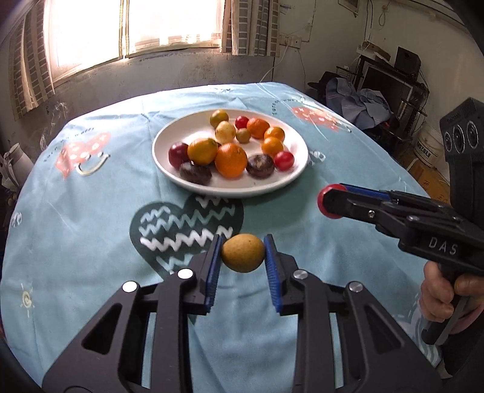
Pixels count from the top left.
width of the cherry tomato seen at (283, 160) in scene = 30 millimeters
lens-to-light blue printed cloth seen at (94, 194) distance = 217 millimeters
